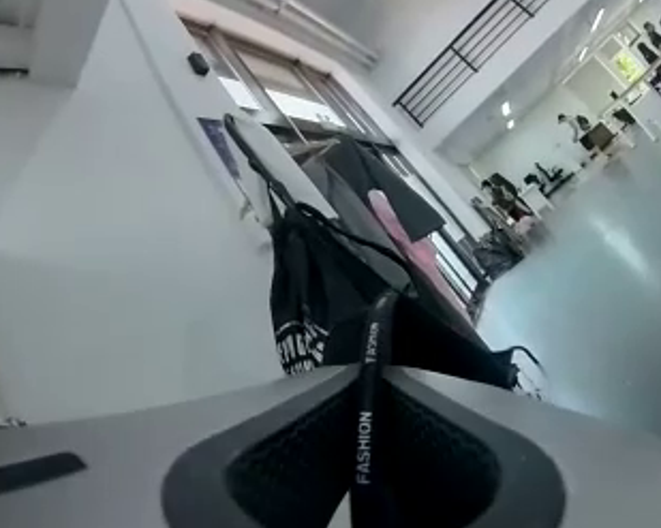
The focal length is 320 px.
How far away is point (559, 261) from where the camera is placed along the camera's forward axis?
2816 mm

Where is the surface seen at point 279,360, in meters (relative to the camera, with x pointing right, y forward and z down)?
(-0.190, 1.193, 0.353)

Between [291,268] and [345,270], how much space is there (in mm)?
107

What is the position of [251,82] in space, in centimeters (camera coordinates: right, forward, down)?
(-86.6, 302.5, -185.0)

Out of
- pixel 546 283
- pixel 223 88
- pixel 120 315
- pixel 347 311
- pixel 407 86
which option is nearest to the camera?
pixel 347 311

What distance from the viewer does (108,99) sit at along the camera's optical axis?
1.32m

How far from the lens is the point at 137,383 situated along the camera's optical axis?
2.789ft

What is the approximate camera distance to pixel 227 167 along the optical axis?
159.1cm

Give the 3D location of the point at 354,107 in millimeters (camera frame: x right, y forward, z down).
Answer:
(360, 5103, -2653)

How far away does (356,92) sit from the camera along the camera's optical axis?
16.933 ft

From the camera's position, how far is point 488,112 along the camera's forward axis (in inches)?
219.62

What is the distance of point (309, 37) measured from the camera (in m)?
4.53

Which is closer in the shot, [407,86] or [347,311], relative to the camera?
[347,311]

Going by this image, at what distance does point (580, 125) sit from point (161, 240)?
313.89 inches

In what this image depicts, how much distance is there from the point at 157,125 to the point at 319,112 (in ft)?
9.63

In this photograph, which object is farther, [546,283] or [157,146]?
[546,283]

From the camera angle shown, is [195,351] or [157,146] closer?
[195,351]

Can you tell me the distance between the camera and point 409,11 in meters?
5.17

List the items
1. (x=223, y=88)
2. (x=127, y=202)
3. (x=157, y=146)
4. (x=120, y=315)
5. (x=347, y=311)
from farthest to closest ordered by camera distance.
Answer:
(x=223, y=88)
(x=157, y=146)
(x=127, y=202)
(x=120, y=315)
(x=347, y=311)

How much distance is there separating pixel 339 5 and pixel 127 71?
5.18 meters

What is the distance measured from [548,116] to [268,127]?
257.04 inches

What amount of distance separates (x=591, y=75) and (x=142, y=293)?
8.44 metres

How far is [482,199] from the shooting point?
532.0 centimetres
